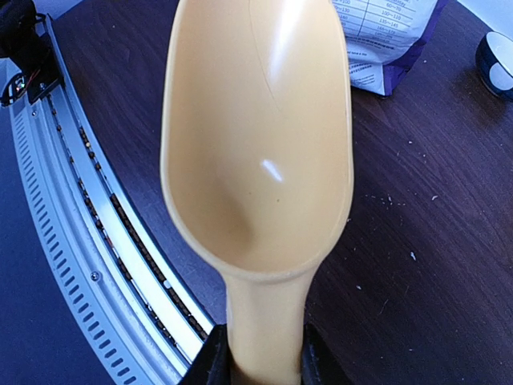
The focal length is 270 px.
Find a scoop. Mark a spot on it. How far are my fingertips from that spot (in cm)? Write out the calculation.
Where the fingertips would meet: at (264, 336), depth ≈ 9.2 cm
Scoop: at (257, 152), depth ≈ 9.3 cm
Ahead = object depth − fingertip depth = 9.3 − 9.2 = 0.1 cm
Right of the fingertips ≈ -0.3 cm
Down from the fingertips ≈ -6.8 cm
Straight-line distance = √(ahead² + right² + down²) = √(0.1² + (-0.3)² + (-6.8)²) = 6.8 cm
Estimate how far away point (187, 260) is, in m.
0.240
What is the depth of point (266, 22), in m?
0.088
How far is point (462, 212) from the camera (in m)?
0.243
